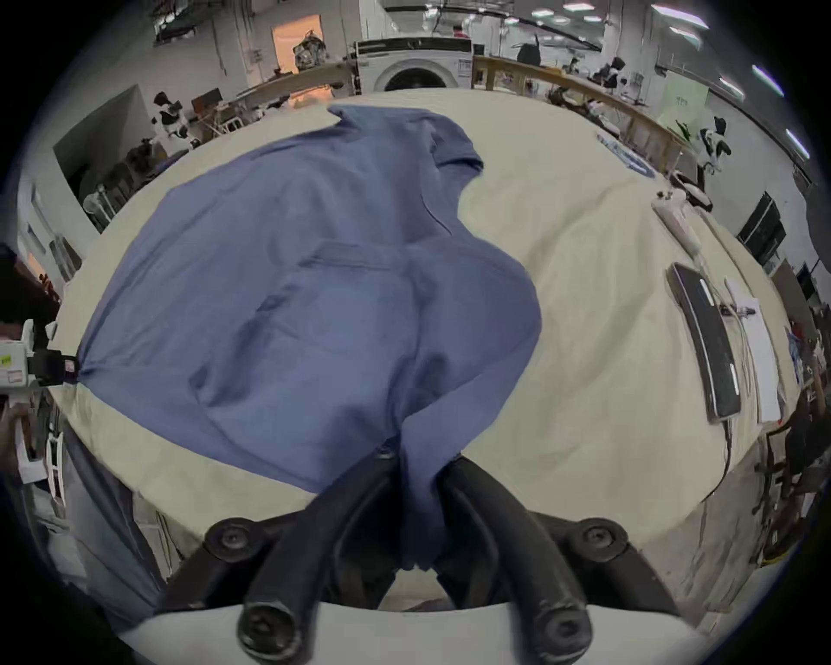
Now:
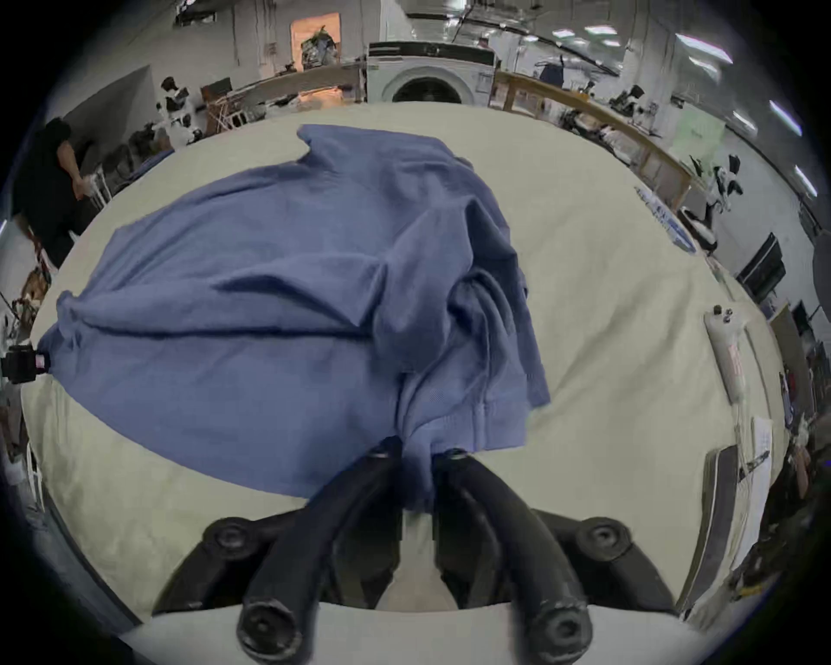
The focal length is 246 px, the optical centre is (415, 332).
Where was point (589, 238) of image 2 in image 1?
[535, 153]
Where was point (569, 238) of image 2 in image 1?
[518, 152]
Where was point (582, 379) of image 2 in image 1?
[525, 198]
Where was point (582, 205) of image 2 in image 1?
[535, 140]
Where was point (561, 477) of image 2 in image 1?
[519, 229]
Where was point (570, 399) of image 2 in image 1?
[517, 203]
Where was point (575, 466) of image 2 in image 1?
[528, 227]
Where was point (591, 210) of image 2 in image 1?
[542, 142]
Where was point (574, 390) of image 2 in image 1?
[520, 200]
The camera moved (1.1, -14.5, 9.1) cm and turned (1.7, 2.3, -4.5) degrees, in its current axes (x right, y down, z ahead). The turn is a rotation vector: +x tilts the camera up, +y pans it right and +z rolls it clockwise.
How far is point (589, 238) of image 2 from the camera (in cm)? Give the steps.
Match in image 1: (535, 153)
Lens distortion: too large to triangulate
Depth ≈ 19.2 cm
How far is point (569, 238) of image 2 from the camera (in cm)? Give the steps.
Match in image 1: (518, 152)
Lens distortion: too large to triangulate
Depth ≈ 18.7 cm
